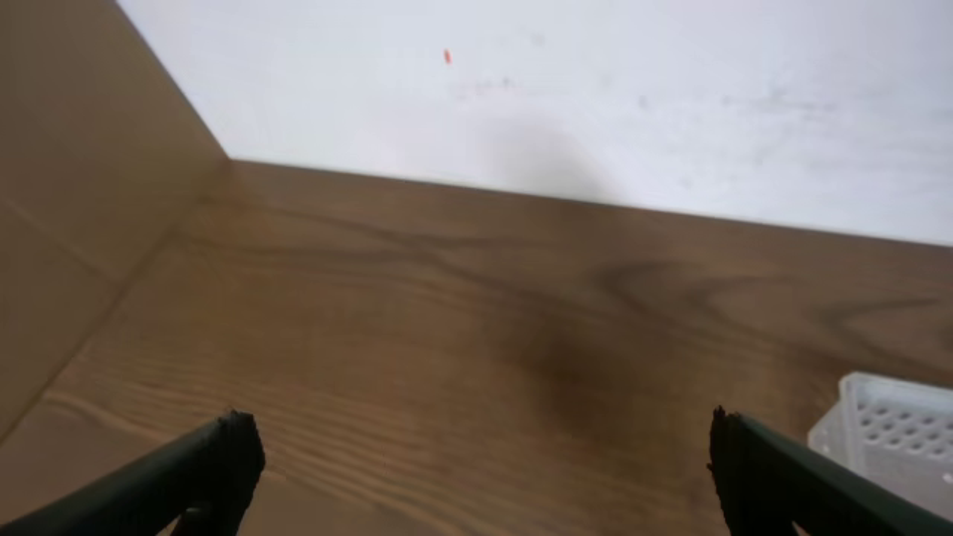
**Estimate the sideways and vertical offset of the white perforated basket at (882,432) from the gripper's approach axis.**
Right: 28.5 cm, down: 18.1 cm.

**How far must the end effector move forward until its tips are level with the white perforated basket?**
~18.4 cm.

